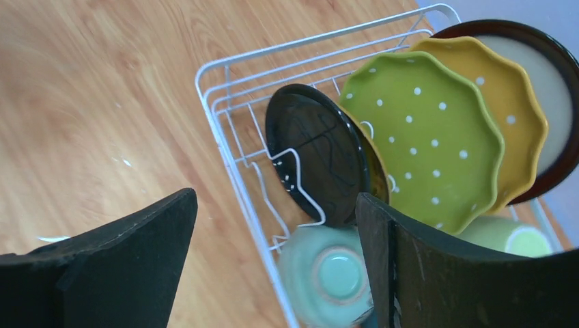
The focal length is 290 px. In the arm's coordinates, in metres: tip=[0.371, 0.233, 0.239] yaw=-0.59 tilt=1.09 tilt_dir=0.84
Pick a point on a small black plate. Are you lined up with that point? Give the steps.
Small black plate: pixel (308, 124)
Where the gripper would land if lowered vertically: (237, 211)
Error right in the picture ≈ 0.051 m
Error up in the picture ≈ 0.075 m
Picture right, in the arm's axes = (cos(yaw), sin(yaw)) = (cos(-0.59), sin(-0.59)) = (0.831, -0.556)
Picture up, in the arm's axes = (-sin(yaw), cos(yaw)) = (0.556, 0.831)
Move = error right × picture right + error up × picture up = 0.051 × (0.831, -0.556) + 0.075 × (0.556, 0.831) = (0.084, 0.034) m
Target = tip + move = (0.371, 0.233) + (0.084, 0.034) = (0.455, 0.267) m
Length of the move = √(0.084² + 0.034²) = 0.091 m
Lined up (within 0.02 m)? 0.091 ≥ 0.02, so no
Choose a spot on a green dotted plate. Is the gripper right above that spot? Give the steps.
Green dotted plate: pixel (439, 141)
Where the gripper would land if lowered vertically: (237, 211)
Error right in the picture ≈ 0.177 m
Error up in the picture ≈ 0.062 m
Picture right, in the arm's axes = (cos(yaw), sin(yaw)) = (cos(-0.59), sin(-0.59)) = (0.831, -0.556)
Picture up, in the arm's axes = (-sin(yaw), cos(yaw)) = (0.556, 0.831)
Move = error right × picture right + error up × picture up = 0.177 × (0.831, -0.556) + 0.062 × (0.556, 0.831) = (0.182, -0.047) m
Target = tip + move = (0.371, 0.233) + (0.182, -0.047) = (0.553, 0.186) m
Length of the move = √(0.182² + (-0.047)²) = 0.188 m
Lined up (within 0.02 m)? 0.188 ≥ 0.02, so no
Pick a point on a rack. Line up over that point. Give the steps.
Rack: pixel (230, 98)
Where the gripper would land if lowered vertically: (237, 211)
Error right in the picture ≈ -0.014 m
Error up in the picture ≈ 0.143 m
Picture right, in the arm's axes = (cos(yaw), sin(yaw)) = (cos(-0.59), sin(-0.59)) = (0.831, -0.556)
Picture up, in the arm's axes = (-sin(yaw), cos(yaw)) = (0.556, 0.831)
Move = error right × picture right + error up × picture up = -0.014 × (0.831, -0.556) + 0.143 × (0.556, 0.831) = (0.068, 0.127) m
Target = tip + move = (0.371, 0.233) + (0.068, 0.127) = (0.439, 0.360) m
Length of the move = √(0.068² + 0.127²) = 0.144 m
Lined up before the move (within 0.02 m)? 0.144 ≥ 0.02, so no
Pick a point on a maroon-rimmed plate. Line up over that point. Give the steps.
Maroon-rimmed plate: pixel (517, 41)
Where the gripper would land if lowered vertically: (237, 211)
Error right in the picture ≈ 0.234 m
Error up in the picture ≈ 0.149 m
Picture right, in the arm's axes = (cos(yaw), sin(yaw)) = (cos(-0.59), sin(-0.59)) = (0.831, -0.556)
Picture up, in the arm's axes = (-sin(yaw), cos(yaw)) = (0.556, 0.831)
Move = error right × picture right + error up × picture up = 0.234 × (0.831, -0.556) + 0.149 × (0.556, 0.831) = (0.277, -0.006) m
Target = tip + move = (0.371, 0.233) + (0.277, -0.006) = (0.648, 0.227) m
Length of the move = √(0.277² + (-0.006)²) = 0.277 m
Lined up before the move (within 0.02 m)? 0.277 ≥ 0.02, so no
